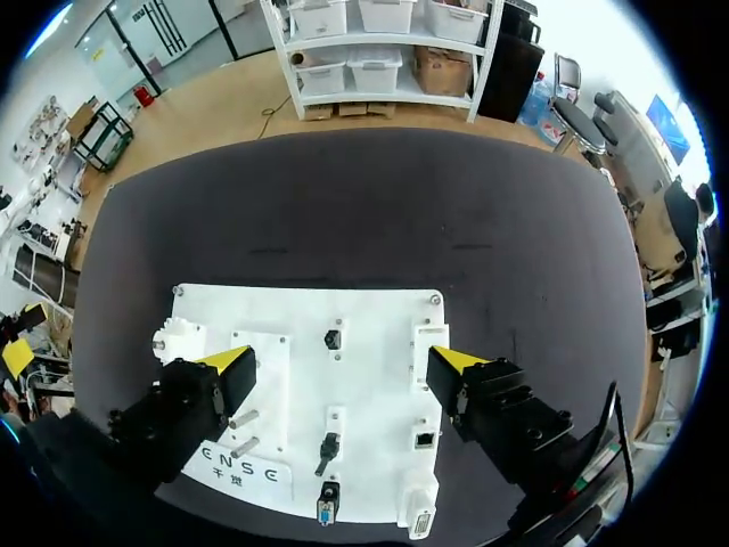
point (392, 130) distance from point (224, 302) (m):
0.299
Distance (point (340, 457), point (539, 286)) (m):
0.270
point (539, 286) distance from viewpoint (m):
0.208
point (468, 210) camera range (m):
0.243
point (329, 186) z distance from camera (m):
0.266
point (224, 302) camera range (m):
0.225
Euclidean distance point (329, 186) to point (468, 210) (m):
0.161
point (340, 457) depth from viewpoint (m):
0.169
